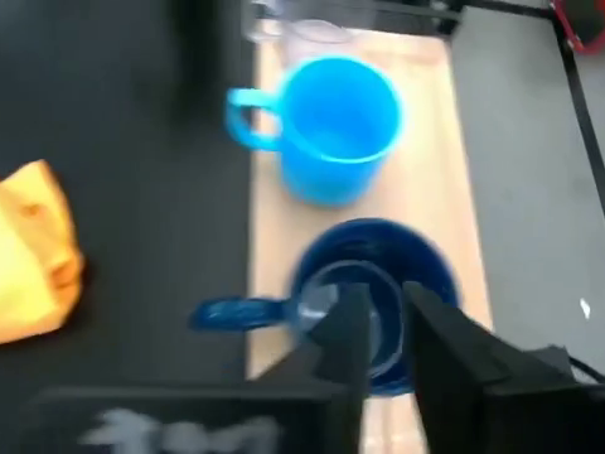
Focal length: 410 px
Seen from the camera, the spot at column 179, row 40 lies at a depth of 57.5 cm.
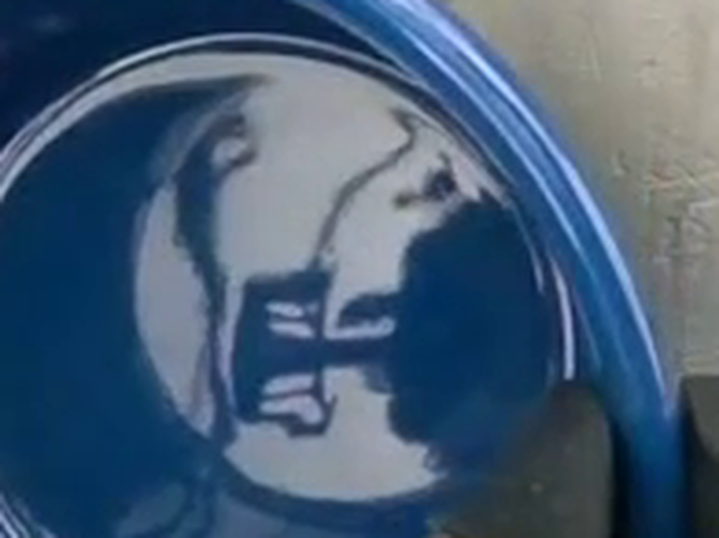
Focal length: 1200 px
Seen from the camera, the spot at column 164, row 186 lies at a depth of 16.1 cm.
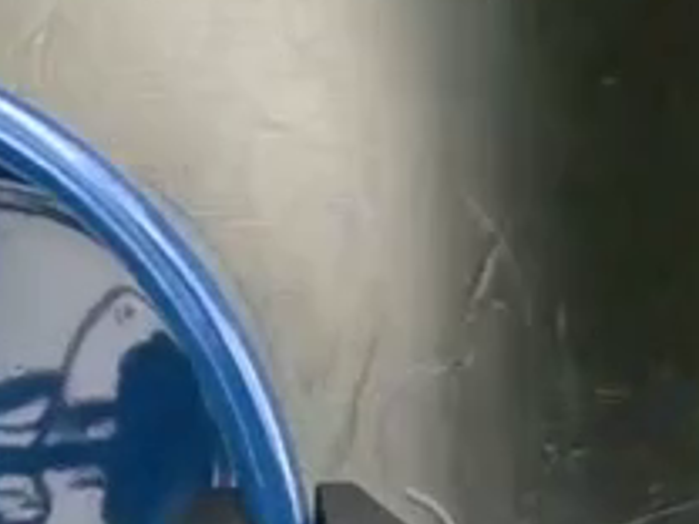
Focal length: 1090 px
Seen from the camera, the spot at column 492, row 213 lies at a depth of 25.2 cm.
